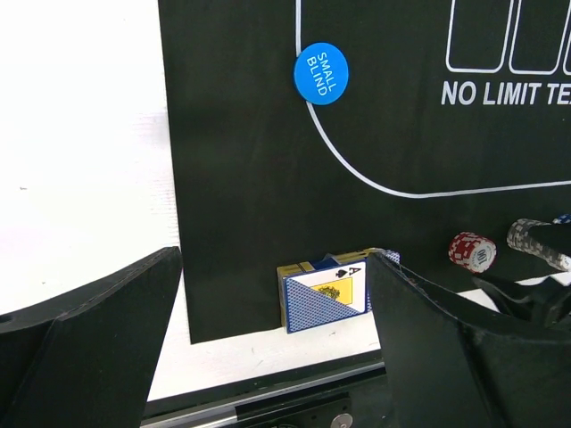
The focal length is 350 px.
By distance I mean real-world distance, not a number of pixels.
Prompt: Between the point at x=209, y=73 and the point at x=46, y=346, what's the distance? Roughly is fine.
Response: roughly 25 cm

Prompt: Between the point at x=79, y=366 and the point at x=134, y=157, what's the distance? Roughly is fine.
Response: roughly 23 cm

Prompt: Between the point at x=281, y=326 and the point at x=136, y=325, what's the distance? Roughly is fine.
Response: roughly 28 cm

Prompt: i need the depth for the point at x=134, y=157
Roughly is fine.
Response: 28 cm from the camera.

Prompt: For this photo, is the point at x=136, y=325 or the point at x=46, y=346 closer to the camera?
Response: The point at x=46, y=346, I think.

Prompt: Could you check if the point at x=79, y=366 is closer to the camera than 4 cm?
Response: nope

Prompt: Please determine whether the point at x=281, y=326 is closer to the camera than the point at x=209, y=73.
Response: nope

